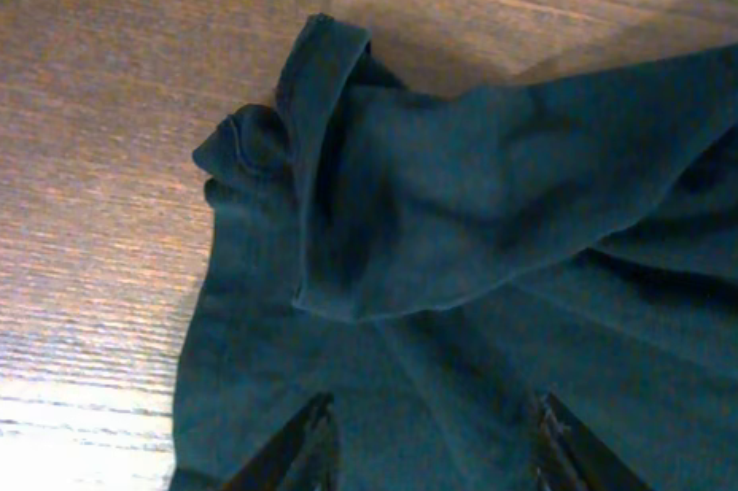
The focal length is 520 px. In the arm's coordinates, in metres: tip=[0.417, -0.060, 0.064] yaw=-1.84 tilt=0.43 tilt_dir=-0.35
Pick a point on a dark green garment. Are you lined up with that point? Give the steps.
Dark green garment: at (635, 240)
Going straight down, the gripper lands at: (425, 335)
Gap right in the picture ≈ 0.064 m
Gap up in the picture ≈ 0.030 m
Picture right, in the arm's axes = (cos(yaw), sin(yaw)) = (cos(-1.84), sin(-1.84)) = (-0.266, -0.964)
Picture up, in the arm's axes = (-sin(yaw), cos(yaw)) = (0.964, -0.266)
Move = gap right × picture right + gap up × picture up = 0.064 × (-0.266, -0.964) + 0.030 × (0.964, -0.266) = (0.012, -0.070) m
New position = tip + move = (0.417, -0.060) + (0.012, -0.070) = (0.429, -0.130) m
Distance to move = √(0.012² + (-0.070)²) = 0.071 m
Lined up (within 0.02 m)? 0.071 ≥ 0.02, so no
